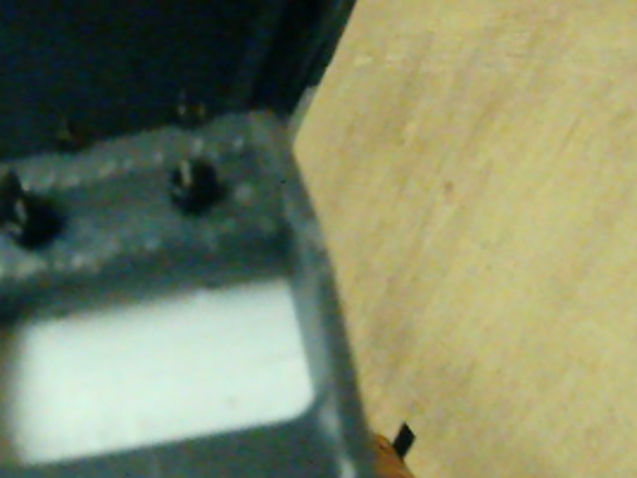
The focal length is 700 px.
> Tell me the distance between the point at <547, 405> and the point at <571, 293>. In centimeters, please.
roughly 4.2 cm
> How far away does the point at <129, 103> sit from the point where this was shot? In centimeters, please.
roughly 71.5 cm
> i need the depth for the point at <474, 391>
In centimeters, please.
roughly 32.3 cm
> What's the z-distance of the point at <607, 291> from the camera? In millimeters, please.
roughly 275 mm
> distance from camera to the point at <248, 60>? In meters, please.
roughly 0.759 m
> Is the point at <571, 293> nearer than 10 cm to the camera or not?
no
